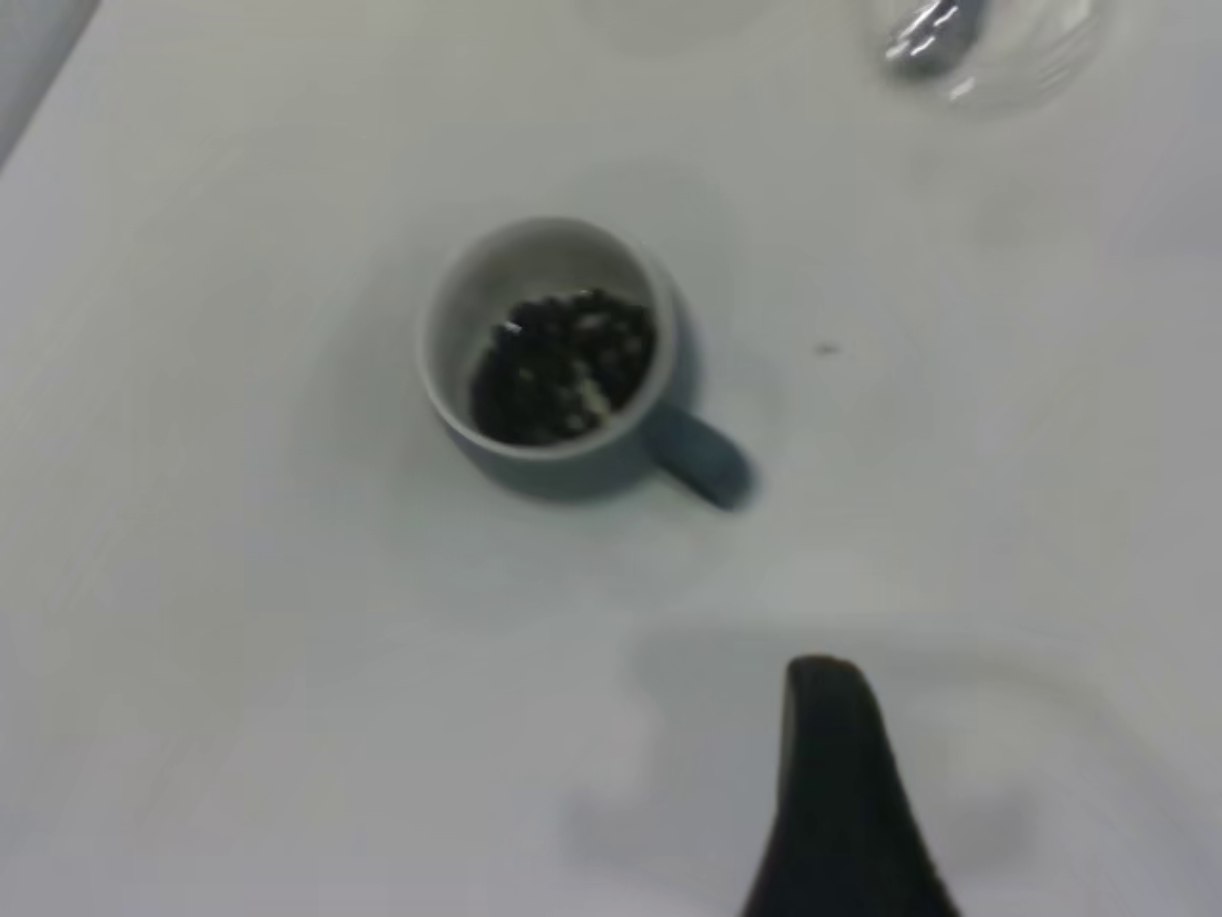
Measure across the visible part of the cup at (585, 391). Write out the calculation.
Real size ≈ 9.1 cm
Endpoints: (572, 480), (610, 233)
Size in pixels = sqrt((610 - 572)^2 + (480 - 233)^2) = 250 px
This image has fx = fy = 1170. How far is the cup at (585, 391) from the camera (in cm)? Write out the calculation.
Distance = focal length * real size / size in pixels = 1170 * 9.1 / 250 = 42.6 cm
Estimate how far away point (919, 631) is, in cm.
42.0
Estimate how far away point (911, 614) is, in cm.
42.2
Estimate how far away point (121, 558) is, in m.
0.46
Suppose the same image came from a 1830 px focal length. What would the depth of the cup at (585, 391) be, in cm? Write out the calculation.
Distance = focal length * real size / size in pixels = 1830 * 9.1 / 250 = 66.6 cm
